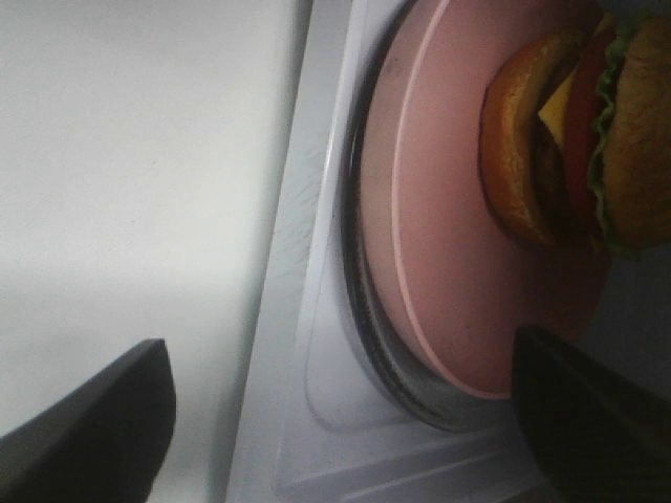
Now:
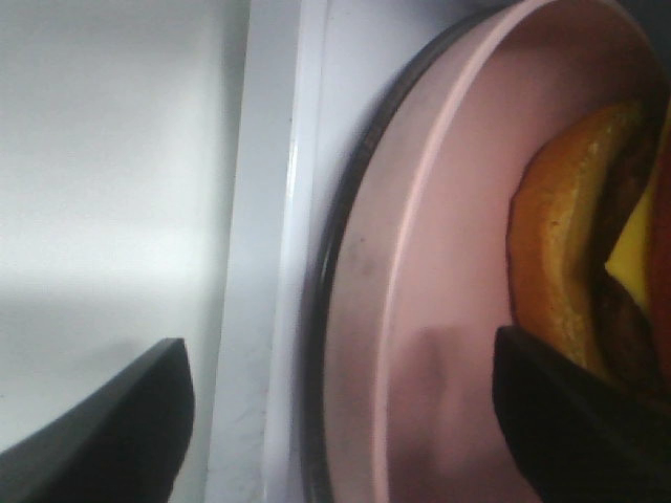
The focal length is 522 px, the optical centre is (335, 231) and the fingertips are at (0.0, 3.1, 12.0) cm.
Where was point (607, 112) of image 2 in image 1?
[558, 32]
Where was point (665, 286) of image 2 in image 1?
[574, 126]
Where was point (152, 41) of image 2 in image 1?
out of view
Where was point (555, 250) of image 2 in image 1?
[510, 112]
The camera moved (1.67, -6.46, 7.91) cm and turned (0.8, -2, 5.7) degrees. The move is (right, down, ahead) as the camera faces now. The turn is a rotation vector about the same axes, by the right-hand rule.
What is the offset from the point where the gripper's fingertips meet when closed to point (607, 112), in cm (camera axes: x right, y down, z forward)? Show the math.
In image 1: (558, 32)
Lens distortion: small
Corrected for the turn = (558, 32) rotated by (-0.8, 2, -5.7) degrees = (558, 15)
Shift in y = 15 - 112 = -97 px
Pixels from centre = 15 - 231 = -216 px
Depth = (focal length * move down - pixels from centre * move ahead) / shift = (522 * (-6.46) - (-216) * 7.91) / (-97) = (-3372.12 - (-1708.56)) / (-97) = -1663.56 / (-97) = 17.2 cm
Right of the camera = (x - centre x) * depth / focal length = (607 - 335) * 17.2 / 522 = 9.0 cm
Down from the camera = (y - centre y) * depth / focal length = (112 - 231) * 17.2 / 522 = -3.9 cm
Offset = (right, down, depth) - fingertips = (9.0, -3.9, 17.2) - (0.0, 3.1, 12.0) = (9.0, -7.0, 5.2) cm
Between the fingers? no
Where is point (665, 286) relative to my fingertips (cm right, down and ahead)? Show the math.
In image 1: (574, 126)
Lens distortion: small
Corrected for the turn = (574, 126) rotated by (-0.8, 2, -5.7) degrees = (584, 107)
Shift in y = 107 - 286 = -179 px
Pixels from centre = 107 - 231 = -124 px
Depth = (focal length * move down - pixels from centre * move ahead) / shift = (522 * (-6.46) - (-124) * 7.91) / (-179) = (-3372.12 - (-980.84)) / (-179) = -2391.28 / (-179) = 13.4 cm
Right of the camera = (x - centre x) * depth / focal length = (665 - 335) * 13.4 / 522 = 8.5 cm
Down from the camera = (y - centre y) * depth / focal length = (286 - 231) * 13.4 / 522 = 1.4 cm
Offset = (right, down, depth) - fingertips = (8.5, 1.4, 13.4) - (0.0, 3.1, 12.0) = (8.5, -1.7, 1.4) cm
Between the fingers? no
